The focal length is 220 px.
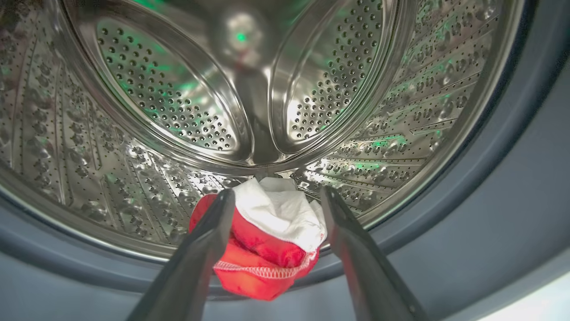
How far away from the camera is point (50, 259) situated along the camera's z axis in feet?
0.461

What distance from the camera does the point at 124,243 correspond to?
0.635 ft

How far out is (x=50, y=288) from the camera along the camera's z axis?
131 mm

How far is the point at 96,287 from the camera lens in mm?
152

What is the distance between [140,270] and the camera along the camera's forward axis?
183mm

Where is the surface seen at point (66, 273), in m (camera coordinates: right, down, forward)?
(-0.155, 0.084, 0.144)

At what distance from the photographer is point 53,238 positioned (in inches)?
5.89

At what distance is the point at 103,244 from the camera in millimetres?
178

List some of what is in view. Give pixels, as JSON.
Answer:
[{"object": "drum", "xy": [178, 112]}]

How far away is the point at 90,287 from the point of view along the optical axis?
0.491ft
